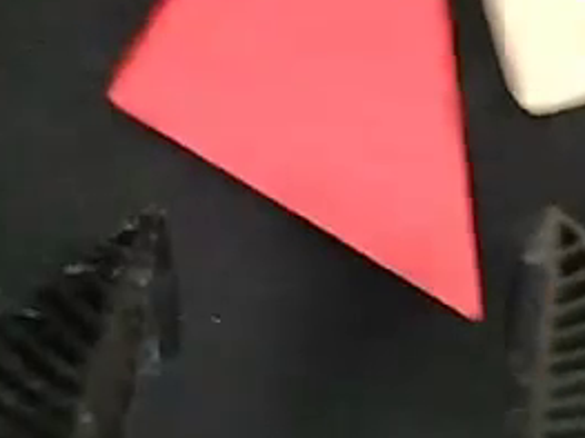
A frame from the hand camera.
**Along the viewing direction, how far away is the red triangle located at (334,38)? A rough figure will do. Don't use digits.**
fifteen centimetres

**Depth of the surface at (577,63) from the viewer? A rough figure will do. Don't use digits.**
fifteen centimetres

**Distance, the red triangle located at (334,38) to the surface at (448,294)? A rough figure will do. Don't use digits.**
five centimetres

